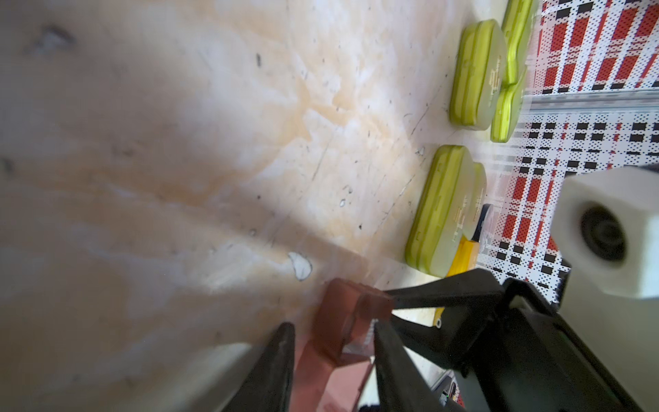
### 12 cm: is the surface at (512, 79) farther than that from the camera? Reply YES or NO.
YES

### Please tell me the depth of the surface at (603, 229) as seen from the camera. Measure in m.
About 0.085 m

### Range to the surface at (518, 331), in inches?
About 4.7 in

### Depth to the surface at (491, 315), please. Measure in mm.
About 136 mm

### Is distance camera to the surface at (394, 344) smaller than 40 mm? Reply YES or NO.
NO

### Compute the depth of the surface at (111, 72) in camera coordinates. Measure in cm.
About 4.6 cm

